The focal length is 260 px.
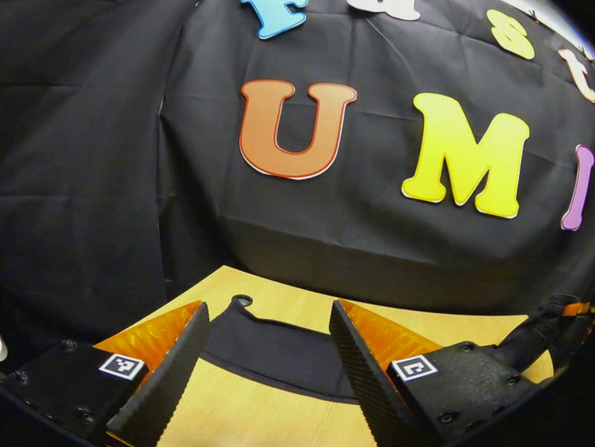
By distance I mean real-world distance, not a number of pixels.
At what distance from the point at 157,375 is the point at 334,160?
0.610 metres

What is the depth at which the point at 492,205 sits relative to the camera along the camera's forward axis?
504 millimetres

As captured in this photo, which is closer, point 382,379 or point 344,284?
point 382,379

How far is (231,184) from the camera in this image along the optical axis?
684 millimetres

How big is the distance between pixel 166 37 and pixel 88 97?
35.5cm

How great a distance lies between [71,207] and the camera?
47.9cm

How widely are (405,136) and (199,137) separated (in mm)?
568

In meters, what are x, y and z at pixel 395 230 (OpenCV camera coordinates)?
(0.246, 0.024, 0.593)

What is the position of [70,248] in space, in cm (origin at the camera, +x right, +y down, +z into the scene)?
(-64.2, 9.9, 49.6)

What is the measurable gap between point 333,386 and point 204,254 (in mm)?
615

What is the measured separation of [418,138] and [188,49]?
0.758m

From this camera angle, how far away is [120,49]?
1.375 feet

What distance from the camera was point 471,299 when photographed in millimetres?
589

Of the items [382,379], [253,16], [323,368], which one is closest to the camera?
[382,379]

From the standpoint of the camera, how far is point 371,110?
1.804 ft

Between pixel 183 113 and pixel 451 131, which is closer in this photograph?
pixel 451 131

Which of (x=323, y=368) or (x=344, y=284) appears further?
(x=344, y=284)

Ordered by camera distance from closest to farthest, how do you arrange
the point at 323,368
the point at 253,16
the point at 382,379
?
the point at 382,379, the point at 323,368, the point at 253,16

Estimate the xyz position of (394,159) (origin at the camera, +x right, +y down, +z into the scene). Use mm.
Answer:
(239, -170, 557)

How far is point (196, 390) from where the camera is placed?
302 mm

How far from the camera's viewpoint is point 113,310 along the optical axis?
0.644 m

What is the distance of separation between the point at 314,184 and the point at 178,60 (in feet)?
2.109

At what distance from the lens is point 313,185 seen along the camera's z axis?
2.079 feet
